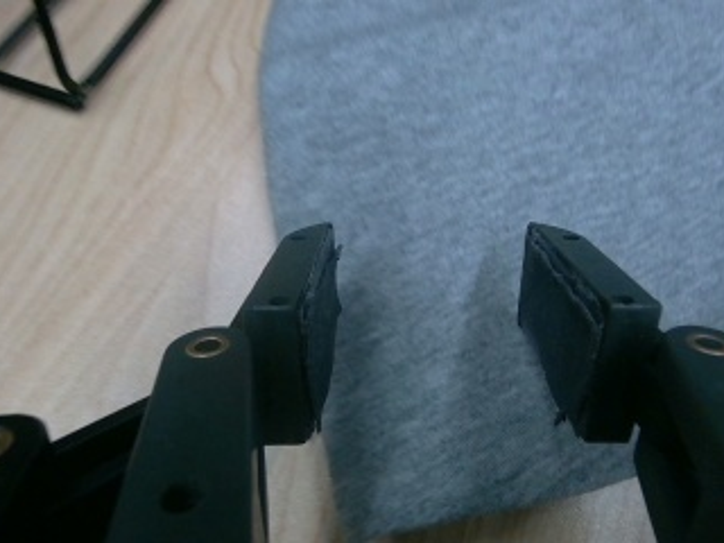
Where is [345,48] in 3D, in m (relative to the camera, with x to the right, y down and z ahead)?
(-0.005, -0.070, 0.154)

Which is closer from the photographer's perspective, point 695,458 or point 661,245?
point 695,458

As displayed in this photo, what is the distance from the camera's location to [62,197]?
0.138m

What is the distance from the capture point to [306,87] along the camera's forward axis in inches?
5.82

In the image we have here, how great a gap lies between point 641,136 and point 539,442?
9.1 cm

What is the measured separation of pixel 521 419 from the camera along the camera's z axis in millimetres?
102

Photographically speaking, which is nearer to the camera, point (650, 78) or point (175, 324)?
point (175, 324)

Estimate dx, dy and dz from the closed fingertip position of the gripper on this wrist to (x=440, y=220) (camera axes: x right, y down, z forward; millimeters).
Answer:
(3, -15, 17)

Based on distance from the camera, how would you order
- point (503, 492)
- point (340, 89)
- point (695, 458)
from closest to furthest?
point (695, 458) < point (503, 492) < point (340, 89)

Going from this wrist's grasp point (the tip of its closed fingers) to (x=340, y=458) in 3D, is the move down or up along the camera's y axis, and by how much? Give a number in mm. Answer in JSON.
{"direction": "down", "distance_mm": 39}

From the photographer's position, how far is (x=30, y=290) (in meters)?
0.127

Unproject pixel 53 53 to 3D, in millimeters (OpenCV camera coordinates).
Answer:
(-85, -61, 142)

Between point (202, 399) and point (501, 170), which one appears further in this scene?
point (501, 170)

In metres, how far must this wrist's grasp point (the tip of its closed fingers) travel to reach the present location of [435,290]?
0.011

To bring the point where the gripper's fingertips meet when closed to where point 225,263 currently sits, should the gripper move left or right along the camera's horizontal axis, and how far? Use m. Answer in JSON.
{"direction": "left", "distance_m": 0.052}

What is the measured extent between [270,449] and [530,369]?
0.191 feet

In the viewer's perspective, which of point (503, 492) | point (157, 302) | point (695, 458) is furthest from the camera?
point (157, 302)

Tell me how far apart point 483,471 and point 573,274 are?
0.050 meters

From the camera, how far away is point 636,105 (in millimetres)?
139

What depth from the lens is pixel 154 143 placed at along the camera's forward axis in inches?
5.65

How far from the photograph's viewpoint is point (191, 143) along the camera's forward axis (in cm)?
14.3

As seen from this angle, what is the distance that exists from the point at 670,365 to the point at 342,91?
0.383ft

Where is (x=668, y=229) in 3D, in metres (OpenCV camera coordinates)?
(0.073, -0.010, 0.112)

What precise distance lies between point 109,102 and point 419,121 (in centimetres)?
9.3

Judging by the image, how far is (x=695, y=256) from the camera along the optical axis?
107mm

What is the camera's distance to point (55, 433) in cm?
11.2

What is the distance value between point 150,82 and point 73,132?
26mm
